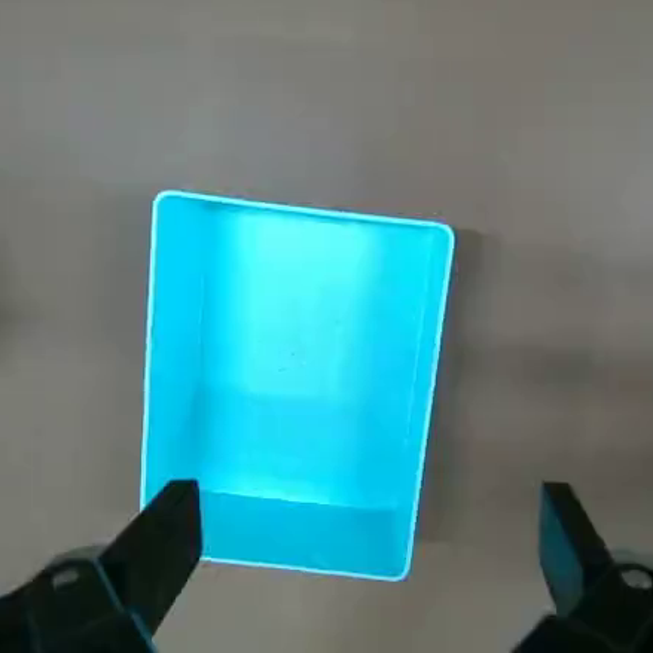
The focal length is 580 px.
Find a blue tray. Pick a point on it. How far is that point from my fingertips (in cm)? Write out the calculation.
Where the fingertips would meet: pixel (373, 491), depth: about 15.6 cm
Blue tray: pixel (296, 385), depth: about 58.7 cm
Forward = object depth - fingertip depth = 58.7 - 15.6 = 43.1 cm
Right of the fingertips: about -10.1 cm
Down from the fingertips: about 3.2 cm
Distance = sqrt(forward^2 + right^2 + down^2) = sqrt(43.1^2 + (-10.1)^2 + 3.2^2) = 44.4 cm
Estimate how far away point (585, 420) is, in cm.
59.6
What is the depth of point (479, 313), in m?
0.576
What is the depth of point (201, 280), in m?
0.558
